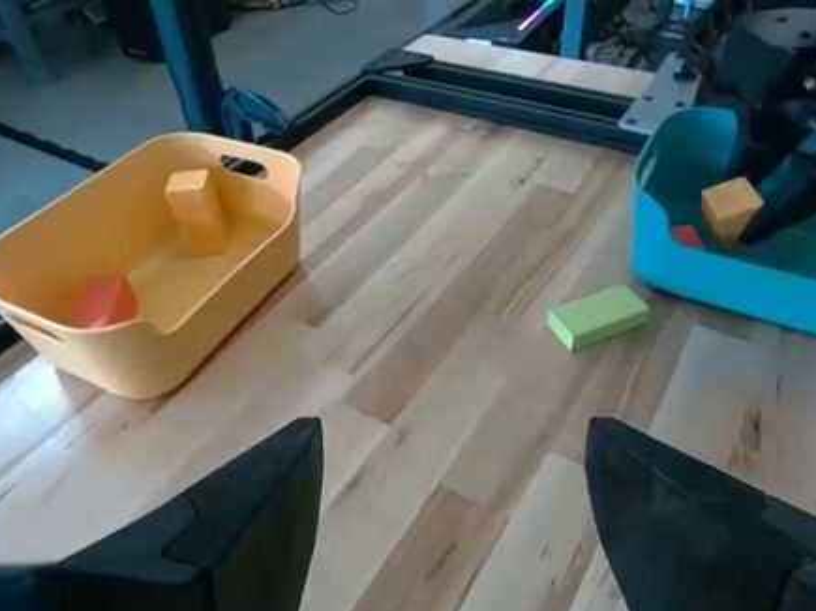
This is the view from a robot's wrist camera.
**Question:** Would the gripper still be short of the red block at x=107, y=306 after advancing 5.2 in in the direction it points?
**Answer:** yes

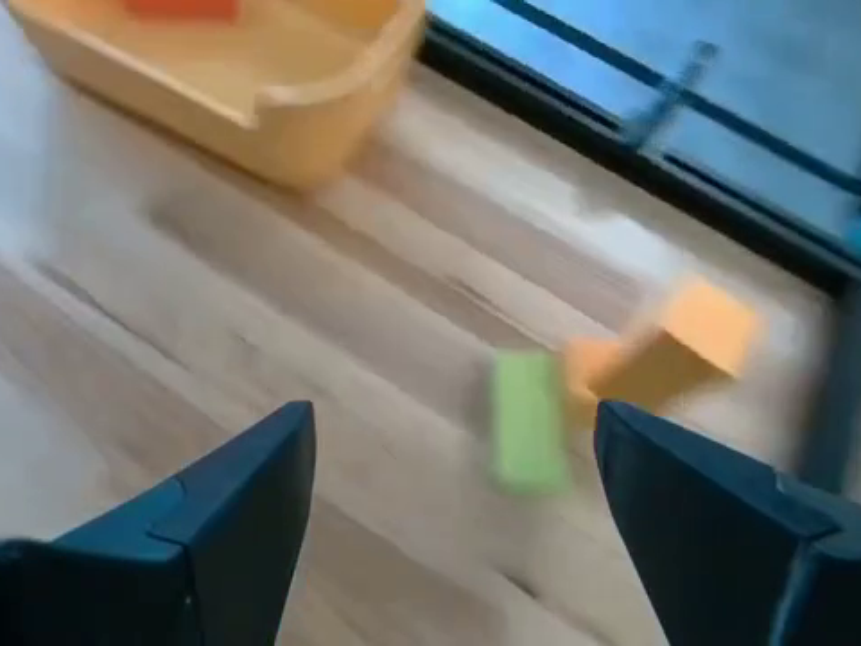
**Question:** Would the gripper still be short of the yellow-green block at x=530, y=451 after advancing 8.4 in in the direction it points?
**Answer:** no

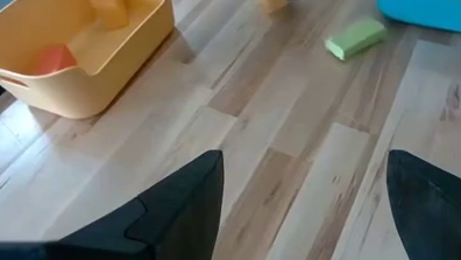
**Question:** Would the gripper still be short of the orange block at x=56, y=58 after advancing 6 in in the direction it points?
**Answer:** yes

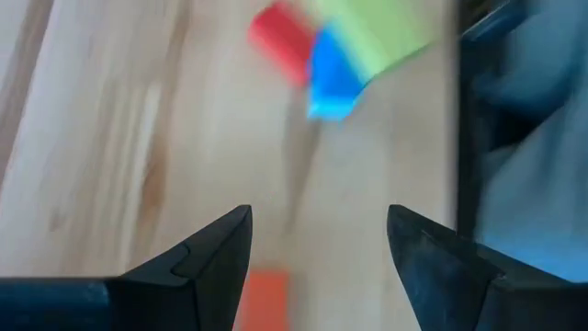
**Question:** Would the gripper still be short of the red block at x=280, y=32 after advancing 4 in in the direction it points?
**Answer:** yes

